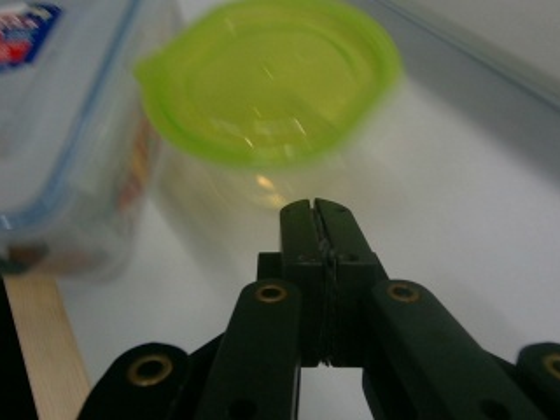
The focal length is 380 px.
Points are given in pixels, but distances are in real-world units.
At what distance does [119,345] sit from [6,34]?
155mm

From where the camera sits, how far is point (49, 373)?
16.8 cm

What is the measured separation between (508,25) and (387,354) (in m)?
0.24

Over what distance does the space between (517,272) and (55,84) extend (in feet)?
0.70

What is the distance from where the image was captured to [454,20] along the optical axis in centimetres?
23.1

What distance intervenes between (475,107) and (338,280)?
18.4 cm

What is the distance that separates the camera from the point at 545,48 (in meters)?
0.21

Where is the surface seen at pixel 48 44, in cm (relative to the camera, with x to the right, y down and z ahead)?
(-10.5, -7.5, 17.1)

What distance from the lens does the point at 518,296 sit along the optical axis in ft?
0.53

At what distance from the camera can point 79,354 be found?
172 mm

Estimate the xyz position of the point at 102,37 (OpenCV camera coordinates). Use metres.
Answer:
(-0.080, -0.078, 0.170)

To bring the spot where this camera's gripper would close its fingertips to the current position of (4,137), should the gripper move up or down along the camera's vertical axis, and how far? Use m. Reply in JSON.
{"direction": "up", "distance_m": 0.035}

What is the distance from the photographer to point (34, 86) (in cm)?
15.8

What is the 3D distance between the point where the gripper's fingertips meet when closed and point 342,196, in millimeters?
89

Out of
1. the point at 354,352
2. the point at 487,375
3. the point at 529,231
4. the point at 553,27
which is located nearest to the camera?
the point at 487,375

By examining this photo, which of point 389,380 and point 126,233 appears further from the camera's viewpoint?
point 126,233

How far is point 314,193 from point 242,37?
8.4 centimetres

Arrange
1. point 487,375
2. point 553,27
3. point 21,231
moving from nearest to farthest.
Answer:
point 487,375 < point 21,231 < point 553,27

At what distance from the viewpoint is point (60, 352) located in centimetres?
17.3

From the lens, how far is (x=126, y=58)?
0.17m

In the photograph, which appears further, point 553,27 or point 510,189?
point 553,27

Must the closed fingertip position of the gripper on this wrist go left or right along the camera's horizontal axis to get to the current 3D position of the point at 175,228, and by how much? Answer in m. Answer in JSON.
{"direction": "left", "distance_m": 0.063}

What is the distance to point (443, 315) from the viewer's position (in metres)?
0.06

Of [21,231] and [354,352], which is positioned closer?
[354,352]

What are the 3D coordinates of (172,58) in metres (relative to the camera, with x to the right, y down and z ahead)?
(-0.049, -0.070, 0.174)

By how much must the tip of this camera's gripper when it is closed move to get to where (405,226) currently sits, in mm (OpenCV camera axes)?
(52, 2, 72)

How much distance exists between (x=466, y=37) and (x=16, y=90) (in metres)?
0.24
